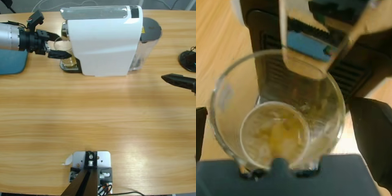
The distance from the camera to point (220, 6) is 27.5 centimeters.
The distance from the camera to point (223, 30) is 25.6 centimeters.
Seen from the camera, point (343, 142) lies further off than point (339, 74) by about 8.8 centimeters.
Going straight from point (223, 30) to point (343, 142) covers 21.4 centimeters.
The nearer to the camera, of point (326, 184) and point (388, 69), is point (326, 184).
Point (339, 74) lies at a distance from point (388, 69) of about 2.6 centimeters.
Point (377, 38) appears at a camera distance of 9.1 centimeters.
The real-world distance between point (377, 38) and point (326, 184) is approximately 7.2 centimeters.
